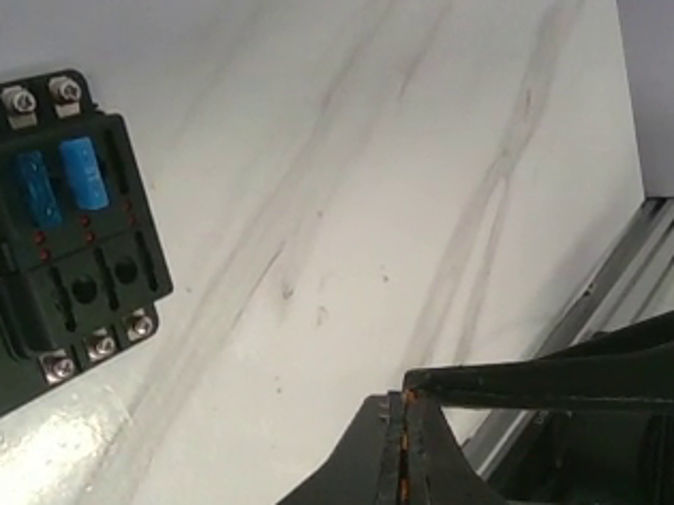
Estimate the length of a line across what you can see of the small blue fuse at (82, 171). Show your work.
Actual size ≈ 1.9 cm
Opposite edges: (73, 139), (94, 211)
Apparent size = sqrt((94 - 73)^2 + (211 - 139)^2) = 75 px
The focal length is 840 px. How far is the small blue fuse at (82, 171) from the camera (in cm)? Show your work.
Distance = focal length * actual size / apparent size = 840 * 1.9 / 75 = 21.3 cm
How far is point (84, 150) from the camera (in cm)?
22.1
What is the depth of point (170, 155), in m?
0.281
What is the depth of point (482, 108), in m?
0.454
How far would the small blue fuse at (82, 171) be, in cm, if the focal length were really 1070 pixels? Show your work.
Distance = focal length * actual size / apparent size = 1070 * 1.9 / 75 = 27.1 cm
